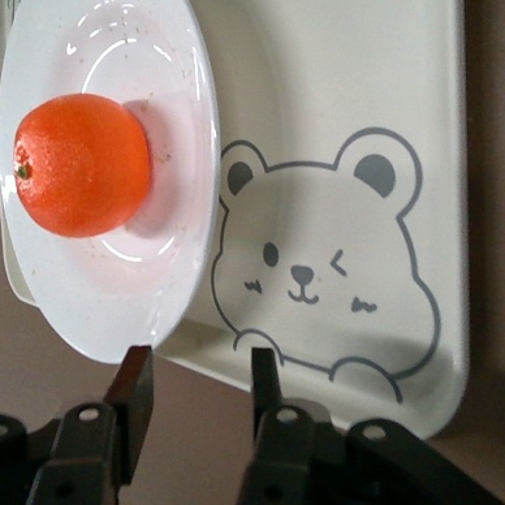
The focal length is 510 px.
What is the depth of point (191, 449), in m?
0.282
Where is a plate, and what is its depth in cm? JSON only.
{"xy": [106, 26], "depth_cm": 29.0}
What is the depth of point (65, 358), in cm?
38.9
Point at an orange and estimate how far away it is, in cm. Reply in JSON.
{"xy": [82, 159], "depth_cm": 23.9}
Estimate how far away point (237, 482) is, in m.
0.256
